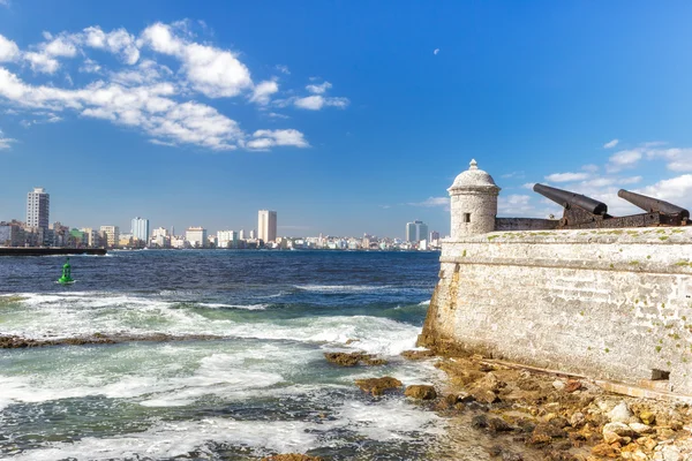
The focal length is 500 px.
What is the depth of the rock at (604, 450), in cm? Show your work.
Edge pixels: (591, 451), (618, 452)
Real size ~ 40.5 cm
Size in pixels = sqrt((618 - 591)**2 + (452 - 451)**2) = 27 px
Depth = focal length * real size / size in pixels = 500 * 40.5 / 27 = 750.0 cm
